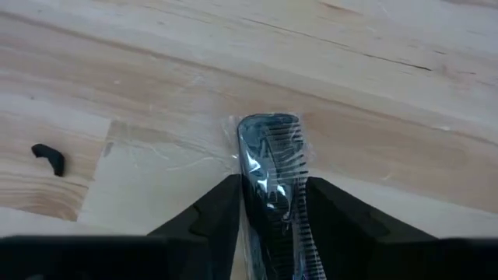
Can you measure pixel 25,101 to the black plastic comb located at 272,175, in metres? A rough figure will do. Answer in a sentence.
Measured in 3D, the distance from pixel 25,101 to the black plastic comb located at 272,175 is 0.10 m.
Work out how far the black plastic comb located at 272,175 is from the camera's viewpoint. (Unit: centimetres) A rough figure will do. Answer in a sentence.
Looking through the camera, the black plastic comb located at 272,175 is about 10 cm away.
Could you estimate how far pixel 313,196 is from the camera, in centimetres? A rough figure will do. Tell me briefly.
The z-distance from the camera to pixel 313,196 is 9 cm.
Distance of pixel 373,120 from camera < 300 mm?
yes
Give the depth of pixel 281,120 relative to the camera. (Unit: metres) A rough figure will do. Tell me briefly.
Looking through the camera, pixel 281,120 is about 0.10 m away.
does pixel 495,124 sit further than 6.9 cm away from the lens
yes
